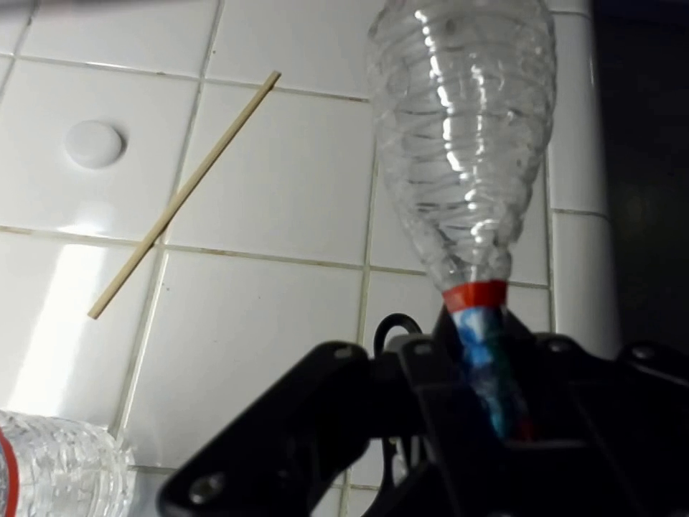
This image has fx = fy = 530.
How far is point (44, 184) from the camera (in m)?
0.303
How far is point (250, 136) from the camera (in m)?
0.324
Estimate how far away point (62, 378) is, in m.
0.265
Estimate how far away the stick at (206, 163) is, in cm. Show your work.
Real size ≈ 18.6 cm
Endpoints: (90, 317), (276, 72)
Size in pixels = √((276 − 90)² + (317 − 72)²) = 308 px
Depth = focal length × real size / size in pixels = 530 × 18.6 / 308 = 32.0 cm
